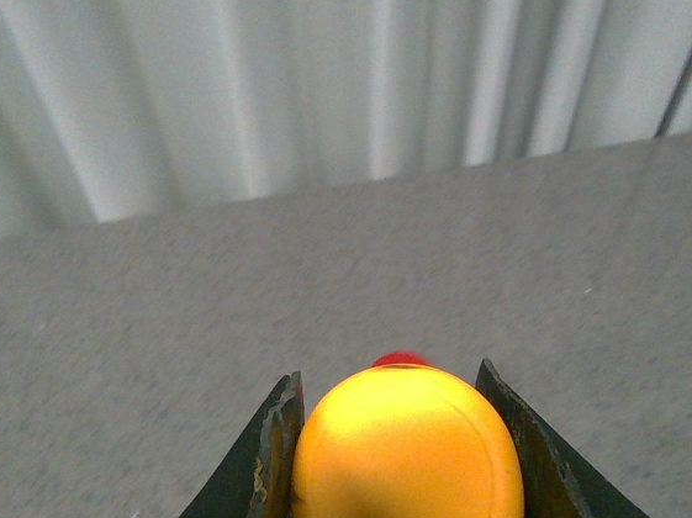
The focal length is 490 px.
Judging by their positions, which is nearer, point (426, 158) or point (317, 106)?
point (317, 106)

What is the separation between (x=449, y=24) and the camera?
0.496 m

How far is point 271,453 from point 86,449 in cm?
29.5

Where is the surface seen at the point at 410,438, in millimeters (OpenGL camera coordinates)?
(10, -28, -77)

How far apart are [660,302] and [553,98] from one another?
0.262m

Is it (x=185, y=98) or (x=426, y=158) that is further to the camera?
(x=426, y=158)

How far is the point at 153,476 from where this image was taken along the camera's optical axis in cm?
29.0

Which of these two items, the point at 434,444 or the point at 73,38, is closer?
the point at 434,444

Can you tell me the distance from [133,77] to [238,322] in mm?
265

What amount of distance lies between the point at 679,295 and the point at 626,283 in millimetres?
38

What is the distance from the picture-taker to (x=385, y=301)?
40.0 cm

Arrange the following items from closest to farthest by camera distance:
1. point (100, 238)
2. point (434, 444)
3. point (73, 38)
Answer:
point (434, 444), point (73, 38), point (100, 238)

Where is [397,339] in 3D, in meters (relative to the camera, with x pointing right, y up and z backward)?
(0.039, -0.061, -0.367)

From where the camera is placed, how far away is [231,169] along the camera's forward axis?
0.531 metres

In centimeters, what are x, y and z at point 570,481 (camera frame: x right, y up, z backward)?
(3.1, -3.1, -6.7)

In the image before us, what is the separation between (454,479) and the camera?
7.3 centimetres

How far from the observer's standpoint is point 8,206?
0.512m

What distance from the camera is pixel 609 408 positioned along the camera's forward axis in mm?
318

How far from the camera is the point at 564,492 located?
0.065m

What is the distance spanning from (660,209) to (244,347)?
1.373ft

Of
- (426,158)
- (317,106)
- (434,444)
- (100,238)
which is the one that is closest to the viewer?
(434,444)

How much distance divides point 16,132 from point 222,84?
0.214m

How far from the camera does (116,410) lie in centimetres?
32.7
